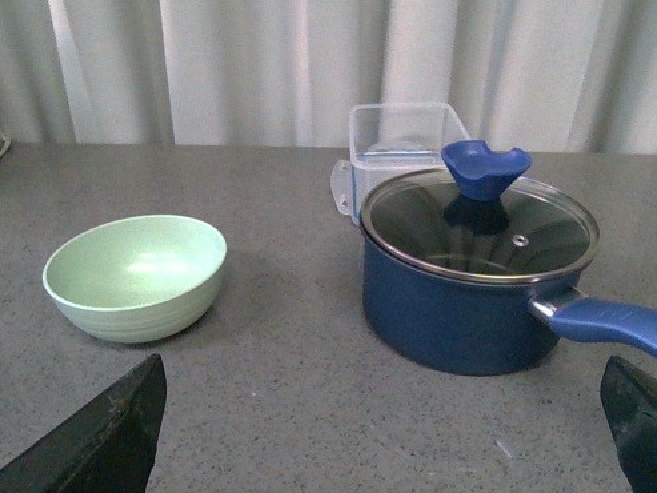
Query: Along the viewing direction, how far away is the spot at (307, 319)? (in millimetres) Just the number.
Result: 417
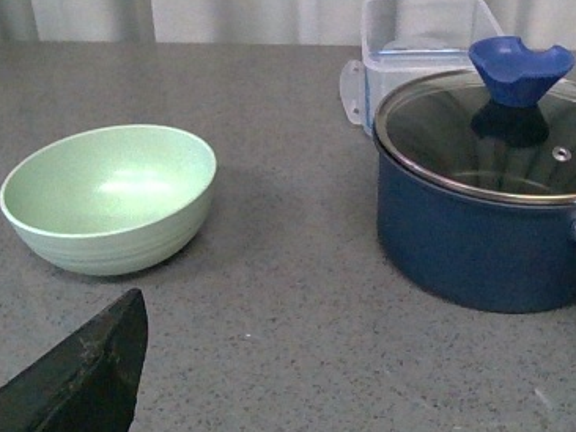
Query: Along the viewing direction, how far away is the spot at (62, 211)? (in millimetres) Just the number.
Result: 446
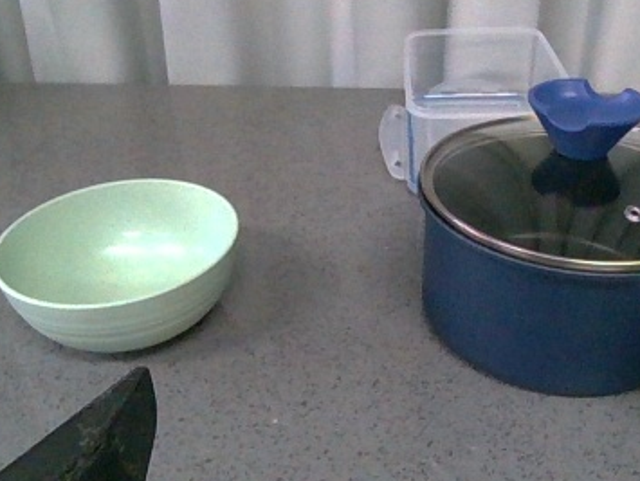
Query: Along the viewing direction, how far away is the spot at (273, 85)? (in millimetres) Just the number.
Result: 763
